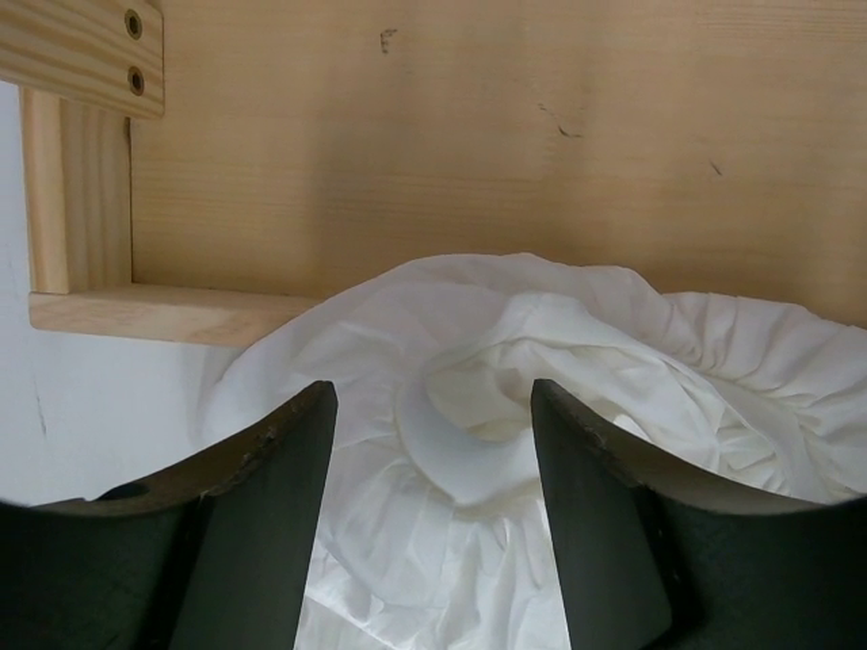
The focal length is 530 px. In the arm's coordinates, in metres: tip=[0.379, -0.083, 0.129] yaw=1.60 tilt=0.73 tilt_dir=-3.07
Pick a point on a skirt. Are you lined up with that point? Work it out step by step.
Skirt: at (515, 366)
Going straight down, the gripper lands at: (434, 364)
Error right in the image: about 0.028 m
Error up in the image: about -0.003 m
Image right, in the arm's axes = (cos(yaw), sin(yaw)) = (cos(1.60), sin(1.60)) = (-0.029, 1.000)
Image up, in the arm's axes = (-sin(yaw), cos(yaw)) = (-1.000, -0.029)
Move = error right * image right + error up * image up = 0.028 * (-0.029, 1.000) + (-0.003) * (-1.000, -0.029) = (0.002, 0.028) m
New position = tip + move = (0.379, -0.083) + (0.002, 0.028) = (0.381, -0.055) m
Distance to move = sqrt(0.002^2 + 0.028^2) = 0.028 m
Lined up (within 0.02 m)? 0.028 >= 0.02, so no
